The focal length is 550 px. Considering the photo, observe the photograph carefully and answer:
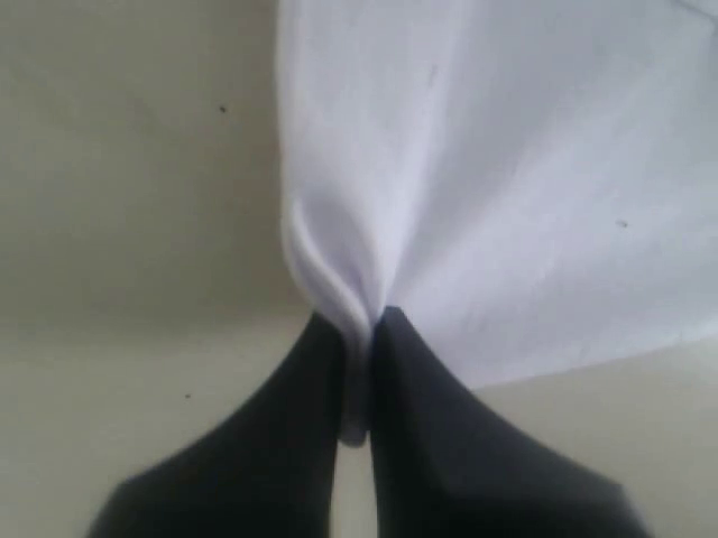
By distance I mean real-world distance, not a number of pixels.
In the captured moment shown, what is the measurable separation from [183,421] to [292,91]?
86 mm

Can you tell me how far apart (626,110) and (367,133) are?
80mm

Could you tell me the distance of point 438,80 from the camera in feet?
0.439

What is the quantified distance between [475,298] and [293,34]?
89 mm

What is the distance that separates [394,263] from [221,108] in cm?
5.7

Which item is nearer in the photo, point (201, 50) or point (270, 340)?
point (201, 50)

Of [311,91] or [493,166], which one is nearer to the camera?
[311,91]

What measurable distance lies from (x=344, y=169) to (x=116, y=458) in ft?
0.295

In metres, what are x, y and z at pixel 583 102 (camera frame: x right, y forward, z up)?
(0.062, 0.152, 0.039)

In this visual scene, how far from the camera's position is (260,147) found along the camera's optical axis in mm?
122

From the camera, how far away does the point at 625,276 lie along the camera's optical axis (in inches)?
7.31

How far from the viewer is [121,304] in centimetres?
12.2

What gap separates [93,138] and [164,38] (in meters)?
0.023

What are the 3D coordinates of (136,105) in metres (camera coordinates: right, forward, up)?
(-0.043, 0.108, 0.027)

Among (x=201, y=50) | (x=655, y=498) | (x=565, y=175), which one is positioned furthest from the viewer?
(x=655, y=498)

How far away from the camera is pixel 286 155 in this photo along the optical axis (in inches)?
4.94

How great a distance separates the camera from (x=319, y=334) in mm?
113

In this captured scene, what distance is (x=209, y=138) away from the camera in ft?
0.382

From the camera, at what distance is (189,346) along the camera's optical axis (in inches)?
5.25

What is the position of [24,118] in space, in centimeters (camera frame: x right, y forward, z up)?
(-6.0, 10.1, 2.3)

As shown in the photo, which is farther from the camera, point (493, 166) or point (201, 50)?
point (493, 166)

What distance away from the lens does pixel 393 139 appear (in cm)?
13.4

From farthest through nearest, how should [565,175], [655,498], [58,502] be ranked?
[655,498] > [565,175] > [58,502]
